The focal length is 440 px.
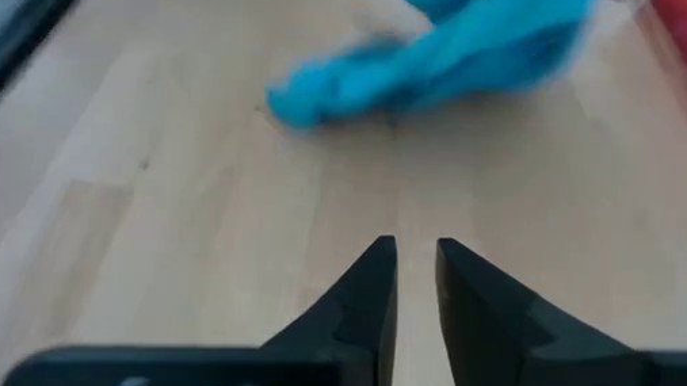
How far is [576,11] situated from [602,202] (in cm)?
12.9

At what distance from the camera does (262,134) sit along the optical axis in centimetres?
27.2

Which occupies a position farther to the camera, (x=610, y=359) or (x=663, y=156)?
(x=663, y=156)

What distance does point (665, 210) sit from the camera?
276 mm

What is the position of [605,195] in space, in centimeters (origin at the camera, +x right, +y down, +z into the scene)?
(17.1, 0.2, 27.7)

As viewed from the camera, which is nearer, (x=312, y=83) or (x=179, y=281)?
(x=179, y=281)

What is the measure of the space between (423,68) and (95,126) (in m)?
0.189

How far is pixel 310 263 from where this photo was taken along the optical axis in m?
0.227

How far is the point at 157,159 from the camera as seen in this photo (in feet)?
0.829

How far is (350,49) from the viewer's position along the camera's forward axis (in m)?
0.329

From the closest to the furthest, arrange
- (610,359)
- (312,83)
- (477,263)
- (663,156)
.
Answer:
(610,359)
(477,263)
(312,83)
(663,156)

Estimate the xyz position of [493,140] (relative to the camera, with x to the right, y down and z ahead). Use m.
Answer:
(0.102, -0.036, 0.294)

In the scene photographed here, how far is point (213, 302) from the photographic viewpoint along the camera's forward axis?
8.24 inches

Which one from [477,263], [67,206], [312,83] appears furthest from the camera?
[312,83]

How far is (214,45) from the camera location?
0.313 metres

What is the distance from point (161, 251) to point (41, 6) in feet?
0.700

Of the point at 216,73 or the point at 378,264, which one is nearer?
the point at 378,264

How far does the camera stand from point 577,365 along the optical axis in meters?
0.045

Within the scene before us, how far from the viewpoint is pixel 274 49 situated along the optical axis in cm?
31.9

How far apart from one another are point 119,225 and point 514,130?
0.818 ft

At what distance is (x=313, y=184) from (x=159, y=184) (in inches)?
3.24

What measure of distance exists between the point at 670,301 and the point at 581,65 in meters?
0.208

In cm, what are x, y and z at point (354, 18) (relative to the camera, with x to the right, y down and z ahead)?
(0.9, -13.9, 35.2)
